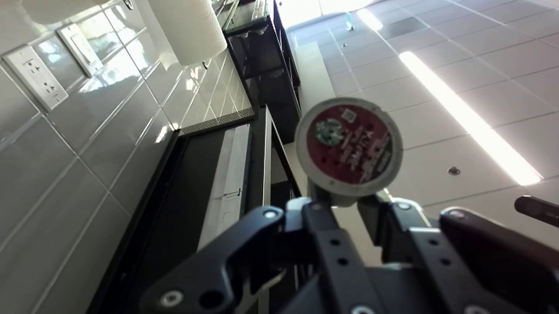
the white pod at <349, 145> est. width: 4.6 centimeters
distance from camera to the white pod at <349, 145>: 13.7 centimeters
